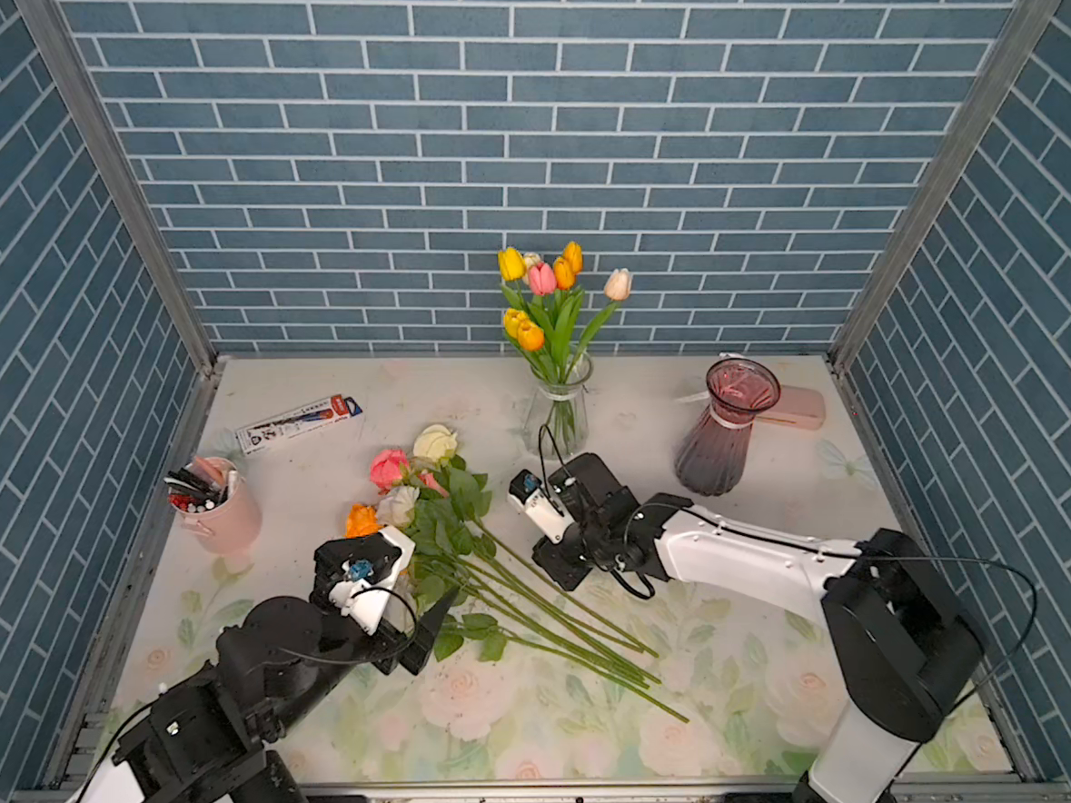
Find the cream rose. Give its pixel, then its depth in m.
(433, 440), 1.060 m
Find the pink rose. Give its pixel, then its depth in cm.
(385, 469), 100.1 cm
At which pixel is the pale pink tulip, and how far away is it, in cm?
(618, 288), 93.5 cm
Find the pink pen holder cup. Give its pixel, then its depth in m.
(220, 504), 0.895 m
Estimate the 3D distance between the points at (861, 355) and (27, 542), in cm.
133.6
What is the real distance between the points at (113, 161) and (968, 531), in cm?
132.5
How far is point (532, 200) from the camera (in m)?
1.021
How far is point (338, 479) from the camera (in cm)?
105.7
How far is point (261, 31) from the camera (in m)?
0.839
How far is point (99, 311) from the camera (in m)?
0.949
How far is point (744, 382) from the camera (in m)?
0.953
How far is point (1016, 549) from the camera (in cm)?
85.6
